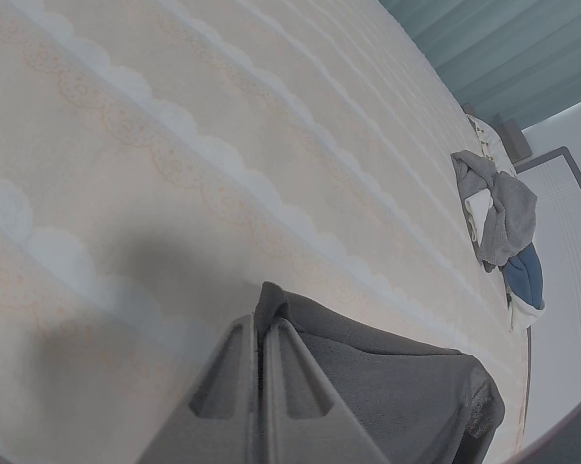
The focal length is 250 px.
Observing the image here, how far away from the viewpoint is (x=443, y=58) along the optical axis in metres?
1.05

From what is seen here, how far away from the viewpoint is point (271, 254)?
4.87 inches

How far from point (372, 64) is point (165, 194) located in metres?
0.35

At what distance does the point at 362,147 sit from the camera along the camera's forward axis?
0.21 m

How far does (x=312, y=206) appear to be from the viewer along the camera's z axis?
0.15 m

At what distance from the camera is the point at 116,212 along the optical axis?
81 millimetres

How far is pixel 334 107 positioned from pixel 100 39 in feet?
0.58

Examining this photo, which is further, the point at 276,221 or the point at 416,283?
the point at 416,283

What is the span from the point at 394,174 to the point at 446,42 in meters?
1.36

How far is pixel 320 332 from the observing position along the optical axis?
12.5 cm

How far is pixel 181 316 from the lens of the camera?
3.55 inches

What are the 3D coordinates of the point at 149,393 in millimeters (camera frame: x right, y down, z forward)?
(-49, 61, 76)

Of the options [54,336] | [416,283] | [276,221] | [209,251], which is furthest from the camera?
[416,283]

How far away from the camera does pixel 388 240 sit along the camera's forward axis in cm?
20.0

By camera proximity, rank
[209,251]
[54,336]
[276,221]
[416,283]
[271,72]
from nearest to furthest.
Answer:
[54,336] < [209,251] < [276,221] < [271,72] < [416,283]

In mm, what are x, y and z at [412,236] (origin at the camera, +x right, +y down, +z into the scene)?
(115, 7, 230)

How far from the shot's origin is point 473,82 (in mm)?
1114

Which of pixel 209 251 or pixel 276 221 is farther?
pixel 276 221

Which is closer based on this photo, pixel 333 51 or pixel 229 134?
pixel 229 134

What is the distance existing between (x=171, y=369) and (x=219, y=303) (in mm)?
33

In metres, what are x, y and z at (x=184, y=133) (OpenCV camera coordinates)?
(-0.050, -0.046, 0.105)

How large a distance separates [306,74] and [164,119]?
0.14 meters

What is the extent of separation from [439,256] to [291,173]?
0.717 feet
